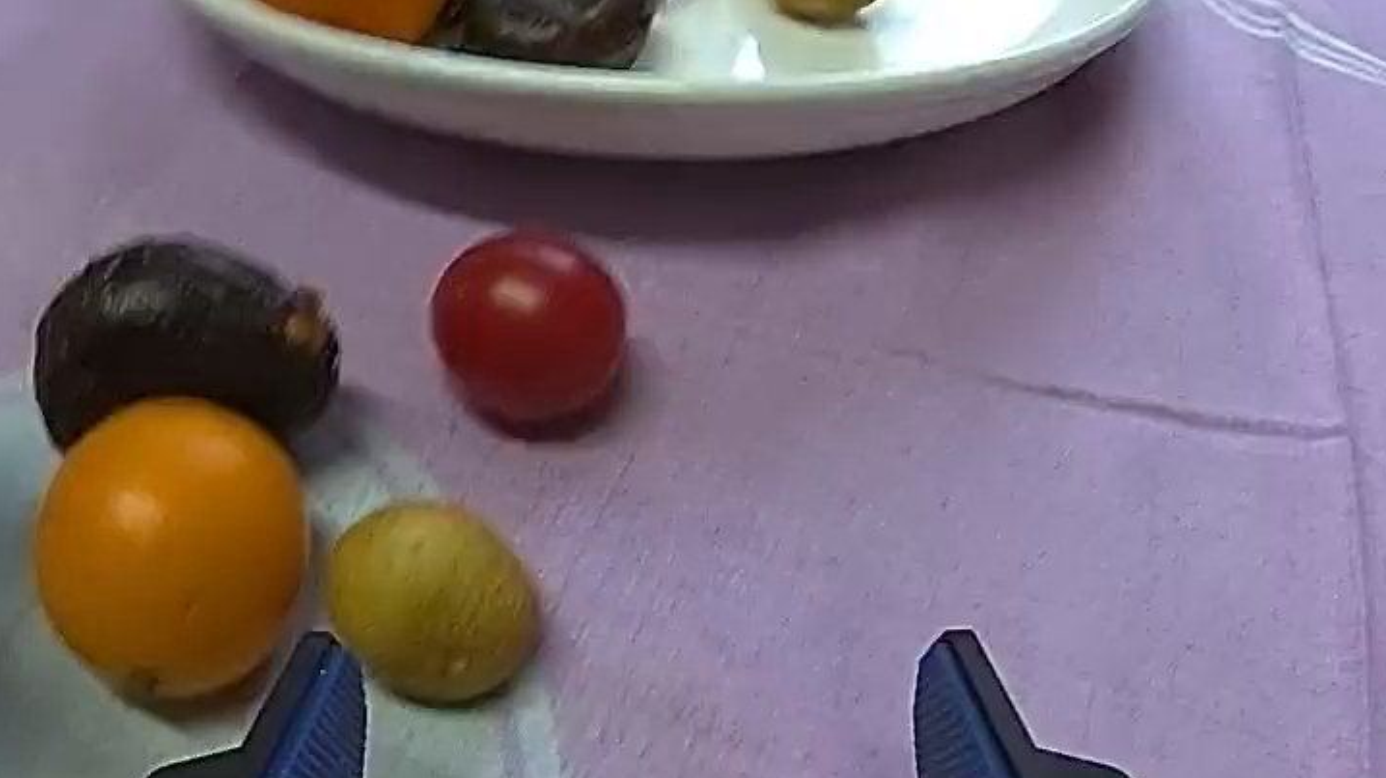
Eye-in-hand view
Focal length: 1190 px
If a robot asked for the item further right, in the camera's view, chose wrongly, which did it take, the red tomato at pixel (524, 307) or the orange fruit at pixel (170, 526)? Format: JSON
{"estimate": "the orange fruit"}

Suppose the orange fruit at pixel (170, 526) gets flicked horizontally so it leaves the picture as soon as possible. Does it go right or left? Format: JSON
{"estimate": "left"}

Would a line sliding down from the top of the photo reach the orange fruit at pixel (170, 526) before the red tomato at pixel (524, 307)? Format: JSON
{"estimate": "no"}

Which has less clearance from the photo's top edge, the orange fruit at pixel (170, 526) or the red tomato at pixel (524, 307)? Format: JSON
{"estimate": "the red tomato"}

